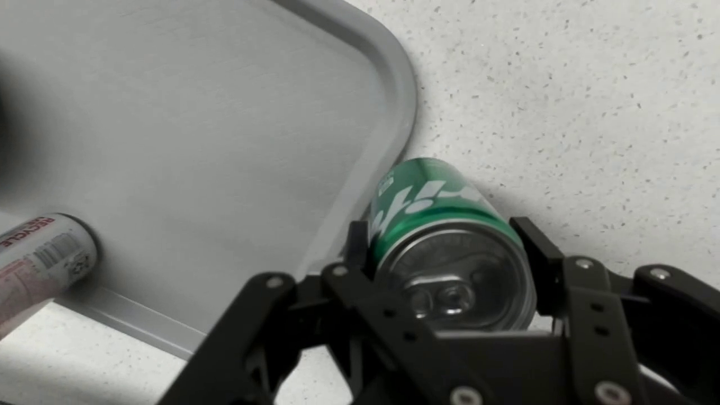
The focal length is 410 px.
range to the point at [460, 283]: 138 mm
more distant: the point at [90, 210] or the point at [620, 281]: the point at [90, 210]
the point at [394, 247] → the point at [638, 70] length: 212 mm
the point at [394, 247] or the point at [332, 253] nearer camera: the point at [394, 247]
